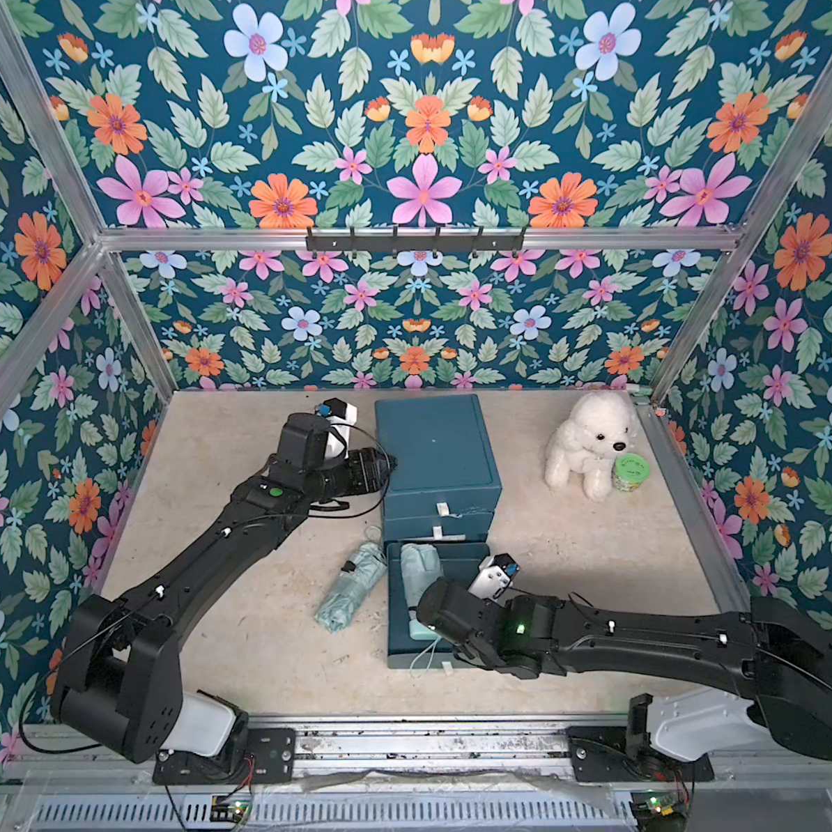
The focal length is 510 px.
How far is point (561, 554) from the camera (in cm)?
96.1
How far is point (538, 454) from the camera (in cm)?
110.7
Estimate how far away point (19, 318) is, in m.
0.784
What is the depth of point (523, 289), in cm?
105.7
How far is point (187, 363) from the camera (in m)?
1.208
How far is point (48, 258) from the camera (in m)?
0.846
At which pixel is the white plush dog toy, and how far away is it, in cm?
(601, 426), 92.5 cm
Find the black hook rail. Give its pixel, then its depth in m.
(437, 244), 0.936 m
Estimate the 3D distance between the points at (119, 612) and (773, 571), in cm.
103.4
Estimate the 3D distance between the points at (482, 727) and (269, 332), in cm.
86.3
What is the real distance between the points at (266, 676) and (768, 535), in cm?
91.8
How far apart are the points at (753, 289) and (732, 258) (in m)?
0.070
